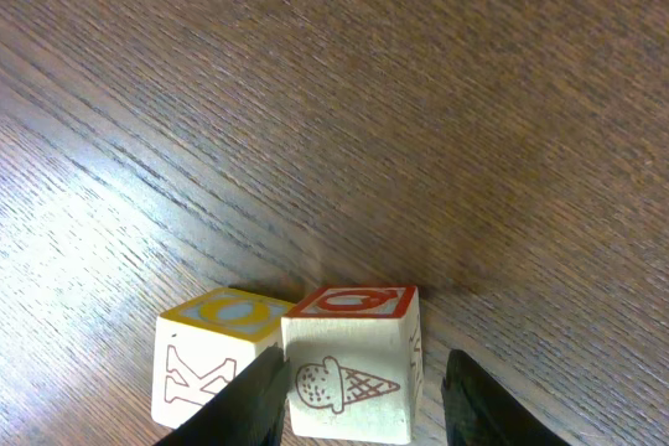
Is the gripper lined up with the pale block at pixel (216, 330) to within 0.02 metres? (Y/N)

N

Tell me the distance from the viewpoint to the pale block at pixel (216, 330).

0.10 metres

